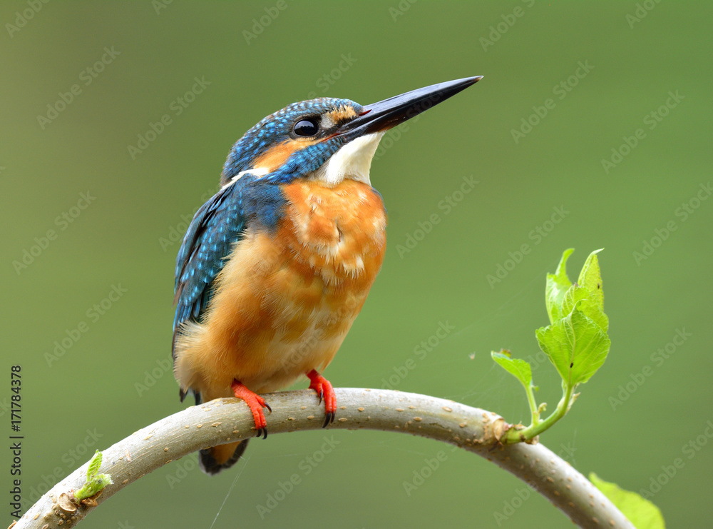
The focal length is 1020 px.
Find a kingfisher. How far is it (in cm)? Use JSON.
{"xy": [284, 255], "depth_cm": 26.1}
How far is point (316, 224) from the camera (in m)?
0.27
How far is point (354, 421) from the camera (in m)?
0.24
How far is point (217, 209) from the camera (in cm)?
28.0
